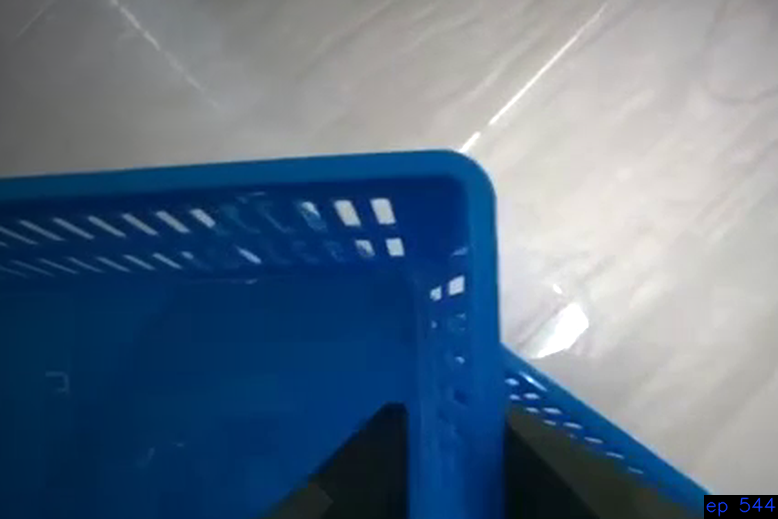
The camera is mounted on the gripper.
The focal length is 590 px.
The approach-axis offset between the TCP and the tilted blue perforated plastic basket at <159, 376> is 7cm.
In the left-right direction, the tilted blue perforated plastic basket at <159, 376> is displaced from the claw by 8cm to the left.
